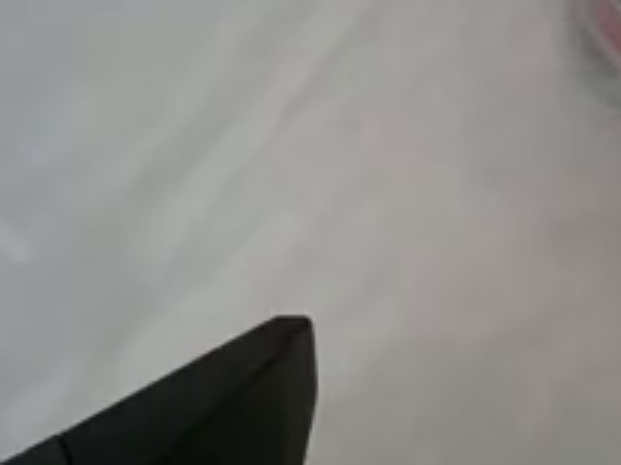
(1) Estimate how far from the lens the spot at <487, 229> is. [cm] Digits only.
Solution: 25.5
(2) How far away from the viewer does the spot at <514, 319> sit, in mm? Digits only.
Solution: 252
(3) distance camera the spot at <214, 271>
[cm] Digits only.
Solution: 26.3
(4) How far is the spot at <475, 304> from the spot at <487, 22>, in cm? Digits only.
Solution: 7.8
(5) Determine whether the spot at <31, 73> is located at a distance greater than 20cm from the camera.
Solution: Yep.
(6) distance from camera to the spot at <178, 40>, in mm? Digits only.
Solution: 271
